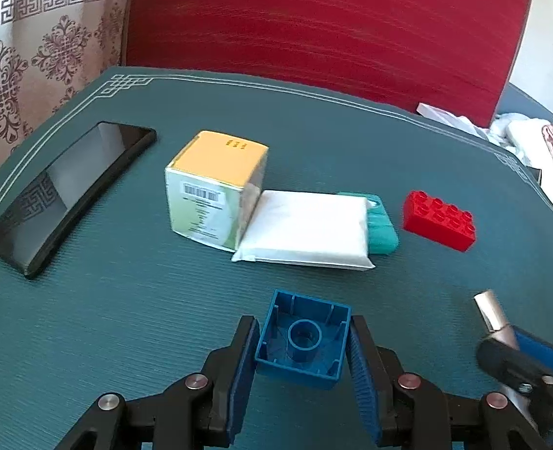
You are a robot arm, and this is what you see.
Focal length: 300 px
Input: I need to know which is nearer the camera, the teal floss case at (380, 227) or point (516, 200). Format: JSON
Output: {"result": "teal floss case at (380, 227)"}
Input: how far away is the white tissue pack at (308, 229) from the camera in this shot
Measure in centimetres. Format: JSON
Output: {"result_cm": 17}
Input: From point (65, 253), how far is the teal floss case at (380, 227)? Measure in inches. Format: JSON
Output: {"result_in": 8}
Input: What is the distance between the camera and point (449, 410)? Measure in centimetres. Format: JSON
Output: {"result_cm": 6}
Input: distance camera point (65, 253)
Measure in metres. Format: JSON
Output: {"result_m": 0.16}
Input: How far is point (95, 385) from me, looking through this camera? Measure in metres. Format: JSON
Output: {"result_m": 0.11}
